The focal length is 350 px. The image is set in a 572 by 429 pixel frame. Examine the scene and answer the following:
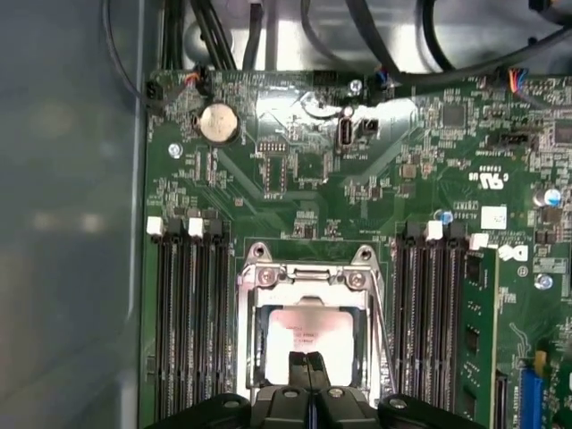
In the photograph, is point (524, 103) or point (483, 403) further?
point (524, 103)

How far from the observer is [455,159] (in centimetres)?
18.4

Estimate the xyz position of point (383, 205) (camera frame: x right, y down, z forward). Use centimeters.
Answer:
(5.1, -0.7, 18.5)

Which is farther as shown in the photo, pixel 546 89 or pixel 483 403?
pixel 546 89

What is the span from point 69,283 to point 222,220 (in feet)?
0.226

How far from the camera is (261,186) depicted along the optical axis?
0.615 ft

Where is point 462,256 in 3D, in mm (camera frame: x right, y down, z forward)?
(88, 19, 176)

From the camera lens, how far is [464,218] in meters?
0.184

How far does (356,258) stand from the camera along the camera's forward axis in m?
0.184

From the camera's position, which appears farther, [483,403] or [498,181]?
[498,181]

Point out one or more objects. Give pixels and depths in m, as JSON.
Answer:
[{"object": "green motherboard", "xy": [357, 192], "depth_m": 0.186}, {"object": "cpu cover", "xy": [308, 278], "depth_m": 0.181}, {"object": "coin battery", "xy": [219, 121], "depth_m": 0.182}]

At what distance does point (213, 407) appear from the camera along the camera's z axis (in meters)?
0.098

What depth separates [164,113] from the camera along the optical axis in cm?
18.9

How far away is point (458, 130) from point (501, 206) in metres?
0.046

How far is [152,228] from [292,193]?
0.072 m

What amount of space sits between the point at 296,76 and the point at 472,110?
3.72 inches

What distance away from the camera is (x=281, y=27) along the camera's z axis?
0.662 feet

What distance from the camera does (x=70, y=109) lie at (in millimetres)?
130
